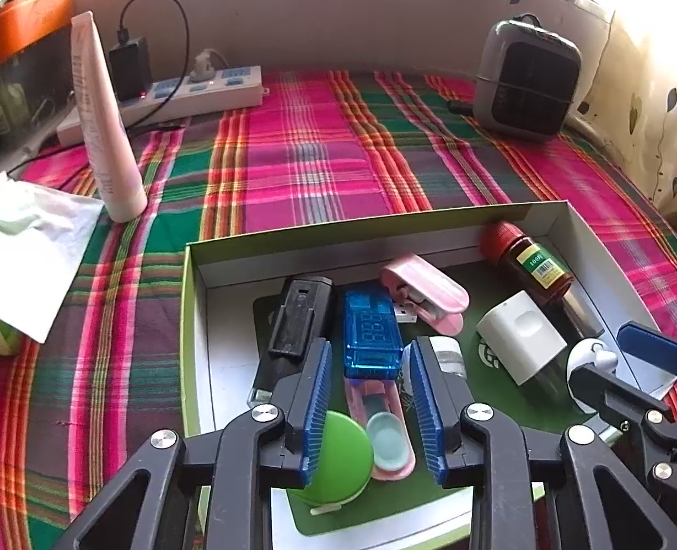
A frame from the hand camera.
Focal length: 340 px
Query: Is the camera more than 200 millimetres away from the blue USB tester @ 371,335?
Result: No.
Query: Tell me the distance between the camera and the power strip @ 203,98. Tell me briefly.
Result: I'd estimate 302 millimetres.
Query: Going by depth from the camera, is the surface at 249,243 the nearer one relative to the pink spoon @ 385,430?
Result: No.
Query: Looking at this photo, what's the depth of the green lid @ 338,459? Tell me briefly.
Result: Its depth is about 99 millimetres.
Query: distance from camera to the white tube @ 104,122? Tell me briefly.
Result: Around 151 millimetres.
Query: Does the shallow green-lined box @ 192,303 lie beyond 58 millimetres of the camera?
Result: Yes.
